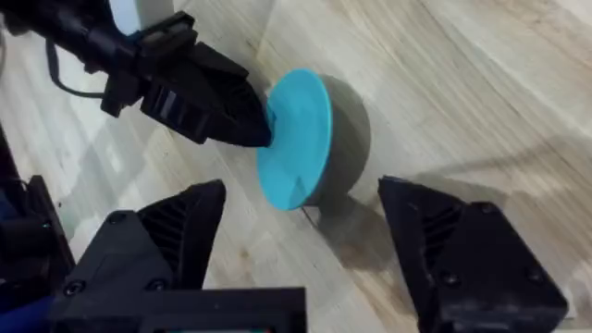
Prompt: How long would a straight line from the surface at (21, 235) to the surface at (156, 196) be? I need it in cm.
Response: 25.6 centimetres

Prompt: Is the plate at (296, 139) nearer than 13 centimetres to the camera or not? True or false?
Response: False

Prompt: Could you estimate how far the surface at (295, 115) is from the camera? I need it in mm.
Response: 284 millimetres

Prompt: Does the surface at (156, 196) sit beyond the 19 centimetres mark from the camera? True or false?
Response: True

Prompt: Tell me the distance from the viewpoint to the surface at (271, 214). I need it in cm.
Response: 31.9 centimetres

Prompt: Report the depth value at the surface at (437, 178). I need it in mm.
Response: 243 millimetres

